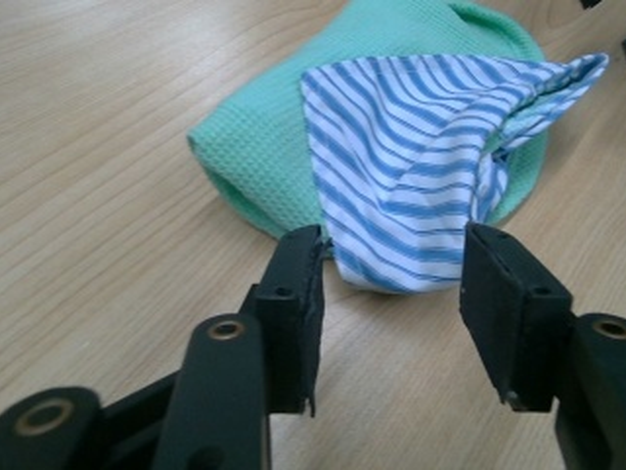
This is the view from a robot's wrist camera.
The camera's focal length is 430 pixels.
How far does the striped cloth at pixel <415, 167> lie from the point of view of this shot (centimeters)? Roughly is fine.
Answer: About 16 centimeters from the camera.
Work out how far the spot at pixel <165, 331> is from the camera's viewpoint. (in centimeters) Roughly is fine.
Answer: Roughly 15 centimeters.
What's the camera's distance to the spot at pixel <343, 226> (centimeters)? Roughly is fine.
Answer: That's 14 centimeters.
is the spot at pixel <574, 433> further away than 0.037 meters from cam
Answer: yes
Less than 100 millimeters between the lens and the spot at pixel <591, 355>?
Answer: yes
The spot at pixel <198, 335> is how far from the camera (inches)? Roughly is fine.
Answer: The depth is 3 inches.
